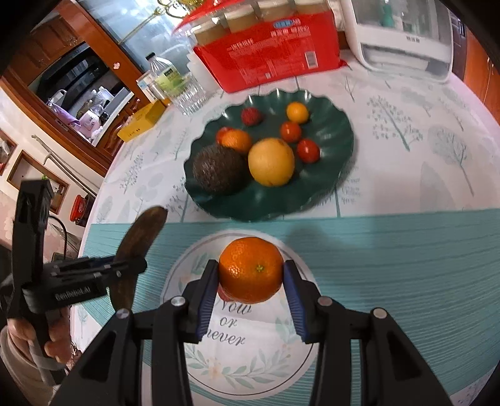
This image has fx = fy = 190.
If a laser pointer's dot moved from the small red fruit at (x=308, y=151) to the dark rough fruit at (x=219, y=169) on a screen displaying this picture, would it travel right or left?
left

If the image were rotated 90 degrees clockwise, would the dark rough fruit at (x=219, y=169) be above or below the small red fruit at (x=308, y=151)?
above

If this were one lens of a stereo pair, which would show the larger disparity between left and right images: the orange at (x=250, y=264) or the dark rough fruit at (x=219, y=169)?
the orange

